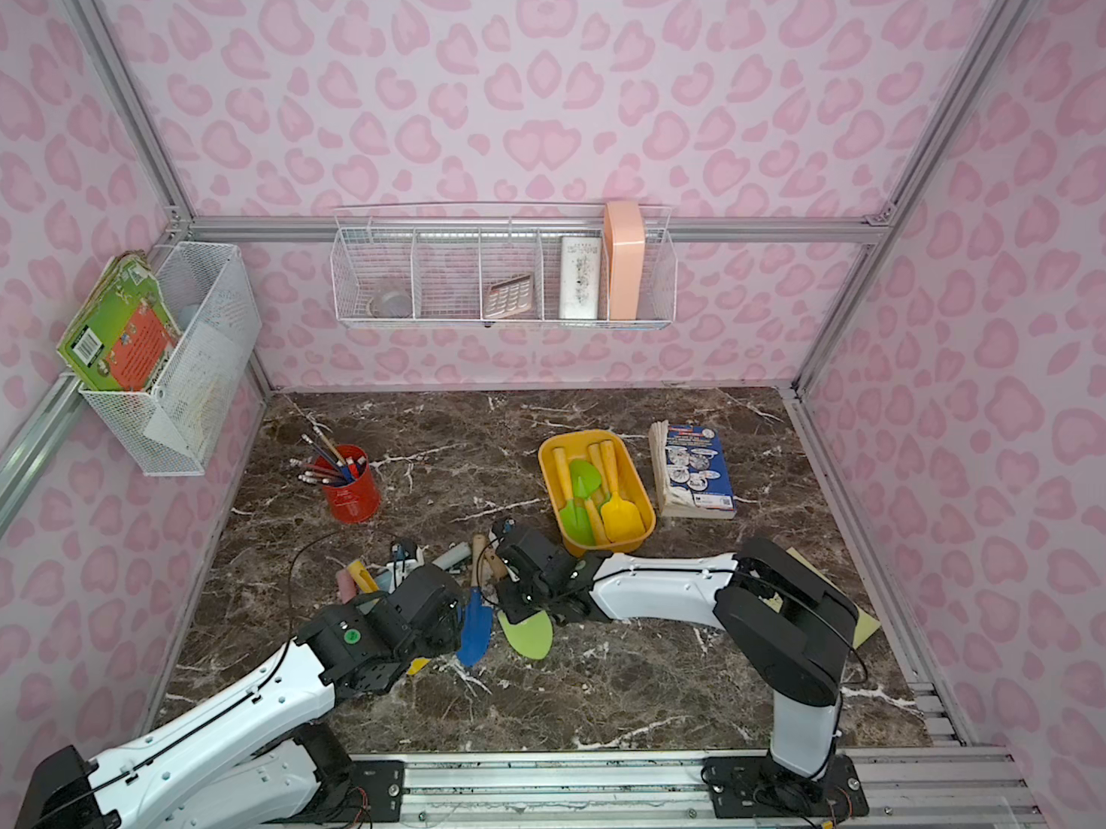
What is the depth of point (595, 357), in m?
1.223
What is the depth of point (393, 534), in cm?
101.1
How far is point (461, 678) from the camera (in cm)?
84.8
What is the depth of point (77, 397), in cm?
69.2
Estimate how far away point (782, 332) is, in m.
1.176
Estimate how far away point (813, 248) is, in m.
1.030
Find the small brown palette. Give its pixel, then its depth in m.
(503, 298), 0.968 m
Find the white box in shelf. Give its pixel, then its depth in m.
(581, 258), 0.935 m
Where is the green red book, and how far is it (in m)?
(125, 332), 0.736 m
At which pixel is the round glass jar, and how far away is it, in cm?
(392, 299), 94.5 cm
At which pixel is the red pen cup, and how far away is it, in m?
(354, 500), 0.964 m
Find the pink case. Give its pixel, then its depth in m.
(622, 222), 0.833 m
